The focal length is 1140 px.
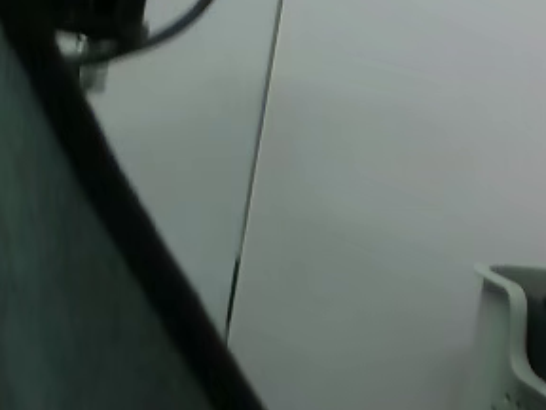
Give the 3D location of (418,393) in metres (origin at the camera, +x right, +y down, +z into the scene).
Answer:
(0.100, 0.130, 0.790)

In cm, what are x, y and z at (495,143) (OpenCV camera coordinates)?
(14.5, -4.0, 76.4)

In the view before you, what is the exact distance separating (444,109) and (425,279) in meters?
0.114

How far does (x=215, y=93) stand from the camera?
2.408 ft

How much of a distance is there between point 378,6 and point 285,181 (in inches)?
4.89

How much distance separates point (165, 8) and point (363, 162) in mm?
161

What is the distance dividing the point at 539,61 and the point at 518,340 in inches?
10.28

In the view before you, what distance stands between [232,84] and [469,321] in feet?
0.751

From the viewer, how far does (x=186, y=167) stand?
0.741 m

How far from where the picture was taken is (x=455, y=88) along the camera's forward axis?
0.754 meters

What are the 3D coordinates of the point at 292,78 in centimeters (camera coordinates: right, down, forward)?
(1.2, -8.0, 73.8)

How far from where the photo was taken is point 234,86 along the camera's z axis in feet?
2.410

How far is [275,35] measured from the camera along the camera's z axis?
732mm

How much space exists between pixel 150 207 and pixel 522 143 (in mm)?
247

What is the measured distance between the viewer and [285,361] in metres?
0.774

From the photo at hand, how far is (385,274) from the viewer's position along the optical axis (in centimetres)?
77.1

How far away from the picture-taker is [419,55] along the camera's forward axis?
747mm

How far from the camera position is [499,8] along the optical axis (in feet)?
2.455
